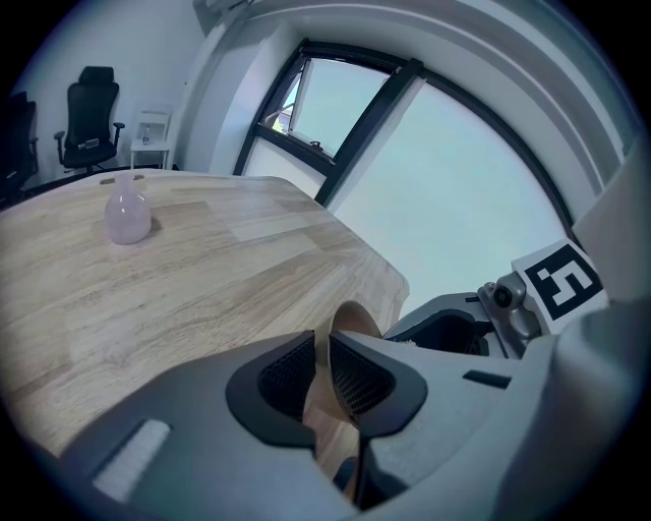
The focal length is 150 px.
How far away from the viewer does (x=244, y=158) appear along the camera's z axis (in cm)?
119.5

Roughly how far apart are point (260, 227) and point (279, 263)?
112 mm

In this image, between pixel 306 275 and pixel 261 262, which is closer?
pixel 261 262

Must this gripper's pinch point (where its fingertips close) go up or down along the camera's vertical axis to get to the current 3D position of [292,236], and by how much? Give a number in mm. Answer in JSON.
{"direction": "up", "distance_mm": 106}

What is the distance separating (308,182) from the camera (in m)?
1.036

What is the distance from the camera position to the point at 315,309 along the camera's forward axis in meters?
0.255

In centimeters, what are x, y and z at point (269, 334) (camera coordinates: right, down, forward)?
(-7.2, 10.2, 18.4)

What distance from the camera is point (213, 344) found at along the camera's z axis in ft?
0.448

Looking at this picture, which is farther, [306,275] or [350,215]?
[350,215]

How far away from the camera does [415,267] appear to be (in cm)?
89.6

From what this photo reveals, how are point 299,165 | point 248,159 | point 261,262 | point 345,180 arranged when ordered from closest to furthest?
1. point 261,262
2. point 345,180
3. point 299,165
4. point 248,159

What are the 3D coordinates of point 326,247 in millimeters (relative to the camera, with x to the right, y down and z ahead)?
(7, -27, 434)

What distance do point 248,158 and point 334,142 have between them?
0.803m

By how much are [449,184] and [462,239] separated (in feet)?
1.075

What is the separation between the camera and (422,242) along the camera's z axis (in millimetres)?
837

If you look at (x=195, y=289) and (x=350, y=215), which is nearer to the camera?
(x=195, y=289)

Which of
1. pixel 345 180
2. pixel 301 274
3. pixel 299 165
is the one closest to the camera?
pixel 301 274

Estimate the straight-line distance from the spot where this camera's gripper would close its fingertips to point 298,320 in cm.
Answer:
13.0

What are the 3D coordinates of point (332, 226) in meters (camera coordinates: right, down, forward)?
(0.033, -0.120, 0.587)

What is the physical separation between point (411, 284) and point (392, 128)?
0.997 meters

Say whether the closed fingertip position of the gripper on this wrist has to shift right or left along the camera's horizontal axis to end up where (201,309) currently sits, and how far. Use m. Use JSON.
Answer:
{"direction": "left", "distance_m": 0.158}

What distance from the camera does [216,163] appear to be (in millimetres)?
1024

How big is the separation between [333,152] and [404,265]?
3.413ft

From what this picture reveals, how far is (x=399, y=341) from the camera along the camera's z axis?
0.122 metres

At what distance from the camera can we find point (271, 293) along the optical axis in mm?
231

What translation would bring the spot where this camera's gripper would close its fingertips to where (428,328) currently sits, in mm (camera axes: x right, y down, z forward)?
(91, 14, 10)

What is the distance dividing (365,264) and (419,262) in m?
0.594
